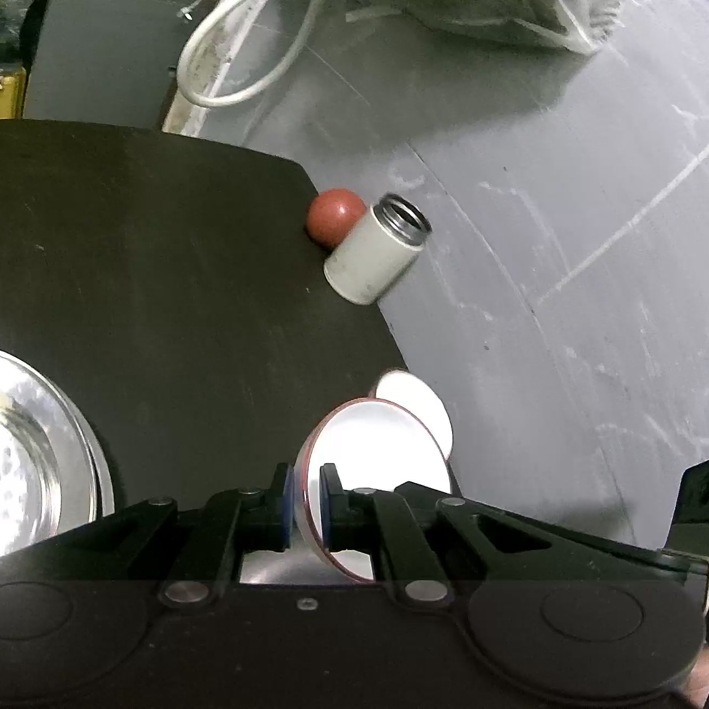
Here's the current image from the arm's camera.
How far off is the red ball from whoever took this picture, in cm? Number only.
40.9
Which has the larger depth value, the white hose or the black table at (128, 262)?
white hose
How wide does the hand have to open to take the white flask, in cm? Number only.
6.9
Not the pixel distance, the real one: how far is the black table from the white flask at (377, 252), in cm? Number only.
22.4
